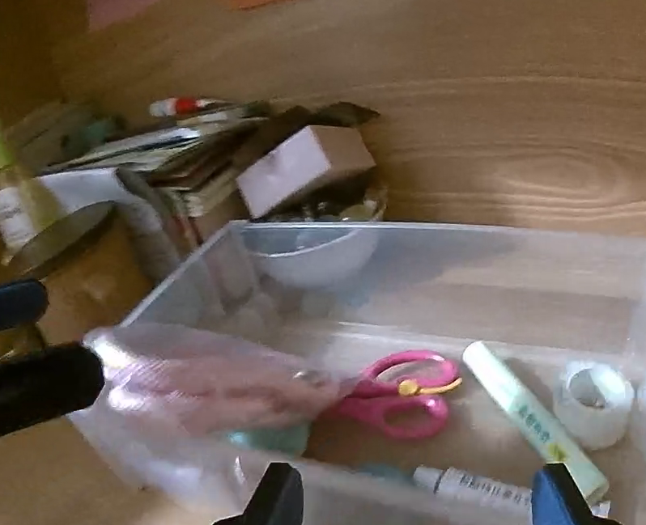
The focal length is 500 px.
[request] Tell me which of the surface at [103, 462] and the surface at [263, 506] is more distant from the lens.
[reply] surface at [103, 462]
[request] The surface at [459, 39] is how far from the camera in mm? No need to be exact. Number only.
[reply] 302
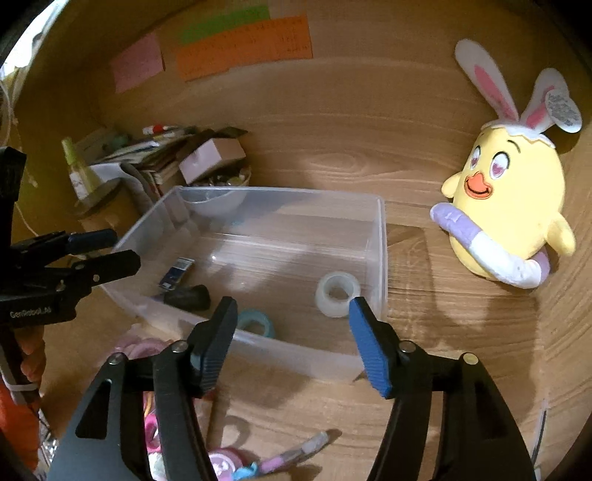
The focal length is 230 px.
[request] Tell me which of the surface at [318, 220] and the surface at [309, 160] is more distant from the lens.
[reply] surface at [309, 160]
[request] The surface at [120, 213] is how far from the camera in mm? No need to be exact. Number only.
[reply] 237
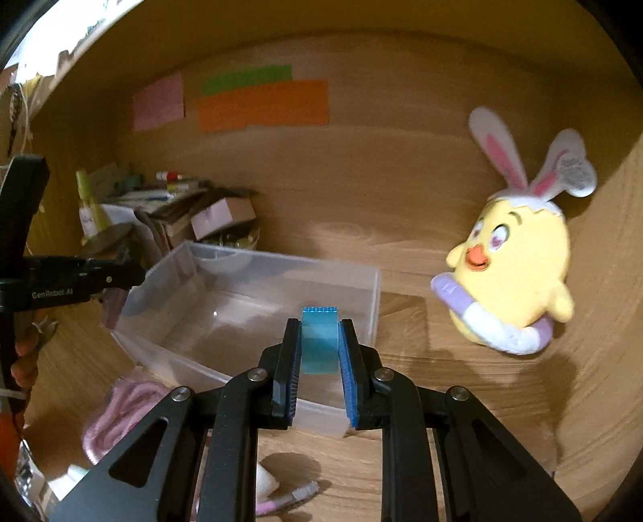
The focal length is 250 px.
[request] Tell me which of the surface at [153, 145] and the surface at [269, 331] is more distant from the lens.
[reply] surface at [153, 145]
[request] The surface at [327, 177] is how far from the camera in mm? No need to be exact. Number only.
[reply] 322
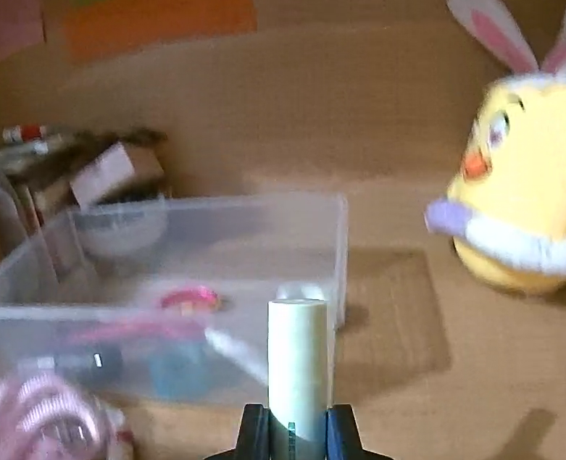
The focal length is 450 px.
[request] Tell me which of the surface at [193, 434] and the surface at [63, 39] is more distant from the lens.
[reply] surface at [63, 39]
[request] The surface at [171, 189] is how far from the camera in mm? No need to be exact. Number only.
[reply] 483
